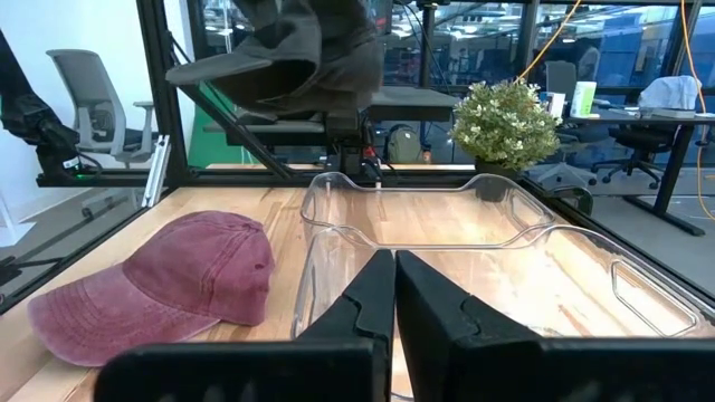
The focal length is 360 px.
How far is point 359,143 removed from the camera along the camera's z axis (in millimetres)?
746

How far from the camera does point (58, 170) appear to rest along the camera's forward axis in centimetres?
76.3

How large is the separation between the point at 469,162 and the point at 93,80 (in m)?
2.973

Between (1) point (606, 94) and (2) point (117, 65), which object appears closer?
(2) point (117, 65)

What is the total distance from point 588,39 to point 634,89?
2.260 feet

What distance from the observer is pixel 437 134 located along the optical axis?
3381 mm

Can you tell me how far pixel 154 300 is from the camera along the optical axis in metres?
0.354

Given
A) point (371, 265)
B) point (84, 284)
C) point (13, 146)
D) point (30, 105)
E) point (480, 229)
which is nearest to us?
point (371, 265)

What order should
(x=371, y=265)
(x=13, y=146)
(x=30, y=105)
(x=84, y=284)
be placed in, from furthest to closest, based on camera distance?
(x=13, y=146)
(x=30, y=105)
(x=84, y=284)
(x=371, y=265)

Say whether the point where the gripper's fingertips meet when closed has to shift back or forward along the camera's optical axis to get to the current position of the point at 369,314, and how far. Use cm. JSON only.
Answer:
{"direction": "back", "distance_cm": 4.4}

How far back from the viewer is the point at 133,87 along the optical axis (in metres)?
3.166

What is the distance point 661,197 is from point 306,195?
3.288 m

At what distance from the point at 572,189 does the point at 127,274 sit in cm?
71.8

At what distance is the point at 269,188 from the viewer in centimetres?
78.3

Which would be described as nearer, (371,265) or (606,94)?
(371,265)

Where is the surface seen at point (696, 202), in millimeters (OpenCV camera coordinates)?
(2813, 3, 3016)

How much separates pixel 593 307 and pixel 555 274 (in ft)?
0.232

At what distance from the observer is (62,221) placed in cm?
299.6

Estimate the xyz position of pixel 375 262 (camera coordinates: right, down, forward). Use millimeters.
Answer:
(3, 16, 93)

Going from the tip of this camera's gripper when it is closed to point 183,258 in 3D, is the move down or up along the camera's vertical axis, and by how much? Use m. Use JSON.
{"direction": "down", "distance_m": 0.038}

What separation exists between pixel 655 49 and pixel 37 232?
5.864 metres

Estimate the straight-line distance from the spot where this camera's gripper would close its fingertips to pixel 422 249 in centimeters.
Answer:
42.0

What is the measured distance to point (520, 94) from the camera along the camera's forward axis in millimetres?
621

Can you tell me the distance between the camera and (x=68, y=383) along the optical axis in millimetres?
293

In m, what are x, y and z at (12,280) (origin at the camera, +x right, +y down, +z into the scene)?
(-0.396, 0.089, 0.402)

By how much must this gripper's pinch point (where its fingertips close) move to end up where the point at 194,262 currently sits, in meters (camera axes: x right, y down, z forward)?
(-0.178, 0.042, 0.245)

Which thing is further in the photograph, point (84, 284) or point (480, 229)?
point (480, 229)
